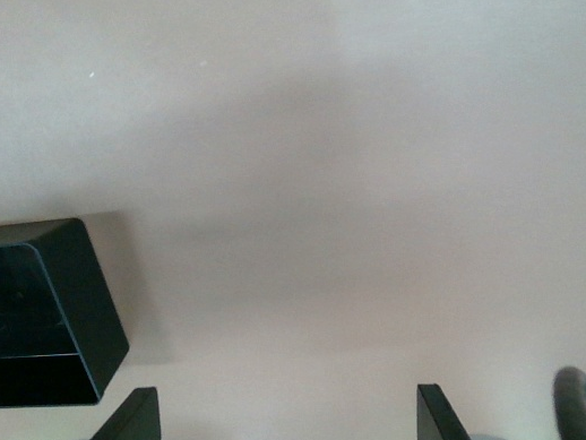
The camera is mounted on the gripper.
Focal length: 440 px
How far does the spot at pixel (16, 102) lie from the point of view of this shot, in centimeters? Its depth is about 56.2cm.
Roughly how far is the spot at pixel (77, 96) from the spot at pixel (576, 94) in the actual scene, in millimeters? Around 571mm, point to point.
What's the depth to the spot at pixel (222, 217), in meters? Maybe 0.575m.
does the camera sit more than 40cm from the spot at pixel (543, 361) yes
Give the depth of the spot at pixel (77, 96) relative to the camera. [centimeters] The depth is 54.7cm.
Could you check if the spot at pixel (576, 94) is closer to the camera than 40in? yes
